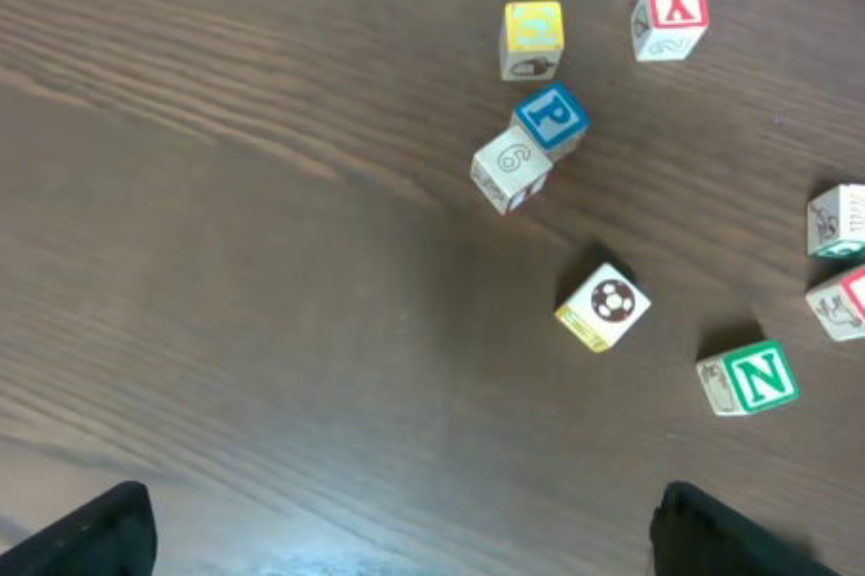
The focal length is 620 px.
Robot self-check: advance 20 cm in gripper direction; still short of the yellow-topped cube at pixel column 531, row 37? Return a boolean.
true
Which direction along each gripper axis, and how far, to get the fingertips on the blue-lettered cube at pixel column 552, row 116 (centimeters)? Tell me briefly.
Looks like 8.1 cm right, 1.7 cm up and 26.3 cm forward.
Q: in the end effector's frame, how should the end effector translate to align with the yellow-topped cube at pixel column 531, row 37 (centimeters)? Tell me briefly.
Shift it 7.3 cm right and 5.4 cm up.
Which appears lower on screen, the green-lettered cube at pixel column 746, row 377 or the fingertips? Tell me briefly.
In the picture, the fingertips appear lower than the green-lettered cube at pixel column 746, row 377.
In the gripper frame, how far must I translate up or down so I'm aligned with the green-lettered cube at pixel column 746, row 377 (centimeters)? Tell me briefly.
Go 8.9 cm down.
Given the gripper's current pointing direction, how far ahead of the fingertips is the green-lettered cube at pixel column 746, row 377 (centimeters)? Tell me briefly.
17.7 cm ahead.
